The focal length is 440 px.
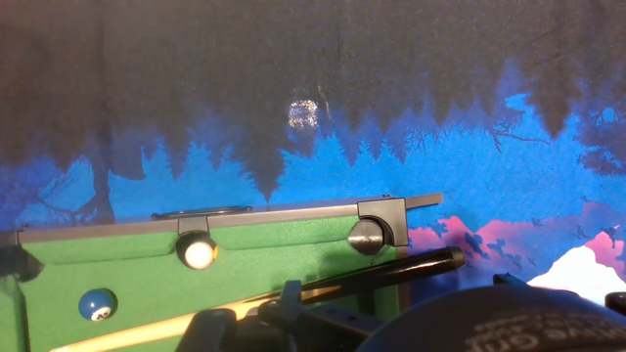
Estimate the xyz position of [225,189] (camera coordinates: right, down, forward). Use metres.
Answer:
(-0.091, 0.011, 0.427)

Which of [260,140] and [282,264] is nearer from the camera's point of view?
[282,264]

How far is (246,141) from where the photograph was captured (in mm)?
426

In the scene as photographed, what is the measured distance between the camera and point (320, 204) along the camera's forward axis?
383 mm

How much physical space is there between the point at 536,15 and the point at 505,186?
16.5 centimetres

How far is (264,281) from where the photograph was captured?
378mm

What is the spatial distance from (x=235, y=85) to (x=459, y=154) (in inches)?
8.86

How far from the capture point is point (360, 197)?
0.427 meters

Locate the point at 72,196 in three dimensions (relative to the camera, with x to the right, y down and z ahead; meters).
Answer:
(-0.237, 0.018, 0.428)

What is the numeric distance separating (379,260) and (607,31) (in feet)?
1.027

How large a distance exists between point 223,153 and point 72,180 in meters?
0.147

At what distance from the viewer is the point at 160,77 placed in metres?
0.425

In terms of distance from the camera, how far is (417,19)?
422 millimetres

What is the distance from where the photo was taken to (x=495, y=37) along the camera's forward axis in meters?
0.422

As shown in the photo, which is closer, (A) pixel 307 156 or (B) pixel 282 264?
(B) pixel 282 264

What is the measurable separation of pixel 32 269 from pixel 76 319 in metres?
0.056

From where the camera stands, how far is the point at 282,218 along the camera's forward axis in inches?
14.08

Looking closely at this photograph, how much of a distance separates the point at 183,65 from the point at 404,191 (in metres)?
0.244

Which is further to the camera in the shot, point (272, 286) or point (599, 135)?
point (599, 135)

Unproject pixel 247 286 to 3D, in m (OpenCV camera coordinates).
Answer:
(-0.061, 0.093, 0.379)

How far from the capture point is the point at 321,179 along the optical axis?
1.399 feet
